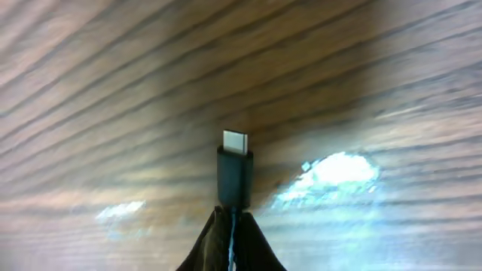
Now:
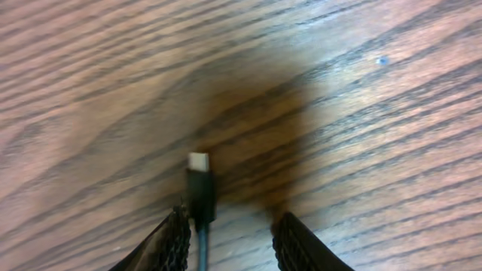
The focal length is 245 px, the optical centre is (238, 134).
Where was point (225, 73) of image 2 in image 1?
out of view
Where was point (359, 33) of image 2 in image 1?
out of view
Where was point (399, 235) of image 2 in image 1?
[123, 89]
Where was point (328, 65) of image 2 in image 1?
out of view
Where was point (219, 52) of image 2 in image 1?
out of view
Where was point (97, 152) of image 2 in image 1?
out of view
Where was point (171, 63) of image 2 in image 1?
out of view
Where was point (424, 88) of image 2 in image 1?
out of view
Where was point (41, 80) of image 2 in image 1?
out of view
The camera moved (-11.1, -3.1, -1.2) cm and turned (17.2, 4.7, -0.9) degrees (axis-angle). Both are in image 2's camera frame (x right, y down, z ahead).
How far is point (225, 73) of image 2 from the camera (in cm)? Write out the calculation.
Match in image 1: out of view, so can't triangulate
Estimated depth: about 9.2 cm
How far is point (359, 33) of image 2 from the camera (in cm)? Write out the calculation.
Match in image 1: out of view, so can't triangulate
Estimated depth: about 8.4 cm
